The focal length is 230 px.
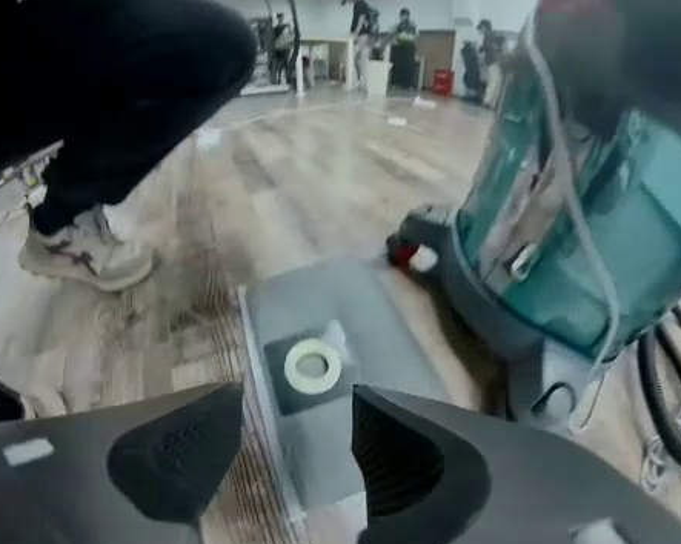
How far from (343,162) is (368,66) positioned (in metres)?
2.62

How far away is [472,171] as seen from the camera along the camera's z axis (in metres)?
0.77

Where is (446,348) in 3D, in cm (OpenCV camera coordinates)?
(14.4, 10.0, 29.6)

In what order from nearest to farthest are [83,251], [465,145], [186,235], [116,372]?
[116,372] → [83,251] → [186,235] → [465,145]

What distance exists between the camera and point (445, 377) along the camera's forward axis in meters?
0.27

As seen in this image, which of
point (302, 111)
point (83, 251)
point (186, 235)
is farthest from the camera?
point (302, 111)

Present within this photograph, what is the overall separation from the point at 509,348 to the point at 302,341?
24.3 cm

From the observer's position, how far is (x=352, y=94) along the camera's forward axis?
2323 millimetres

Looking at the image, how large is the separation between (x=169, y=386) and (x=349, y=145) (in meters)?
0.93

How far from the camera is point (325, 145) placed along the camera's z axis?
833 millimetres

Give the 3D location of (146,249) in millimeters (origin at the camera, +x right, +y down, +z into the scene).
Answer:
(-341, -42, 323)

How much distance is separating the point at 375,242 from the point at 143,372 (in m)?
0.43

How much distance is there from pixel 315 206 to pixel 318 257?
0.548 ft

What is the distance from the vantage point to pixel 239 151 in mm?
769

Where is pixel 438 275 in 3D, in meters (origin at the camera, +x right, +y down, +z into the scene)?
(0.168, 0.006, 0.390)

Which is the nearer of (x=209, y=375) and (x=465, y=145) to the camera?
(x=209, y=375)

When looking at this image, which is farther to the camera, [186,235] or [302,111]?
[302,111]

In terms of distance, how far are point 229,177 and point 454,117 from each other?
205.2cm

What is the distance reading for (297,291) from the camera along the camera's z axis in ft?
1.12

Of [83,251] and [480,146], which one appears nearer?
[83,251]

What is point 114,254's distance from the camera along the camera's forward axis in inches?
11.03

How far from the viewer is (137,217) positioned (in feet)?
1.48

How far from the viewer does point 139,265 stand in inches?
12.01
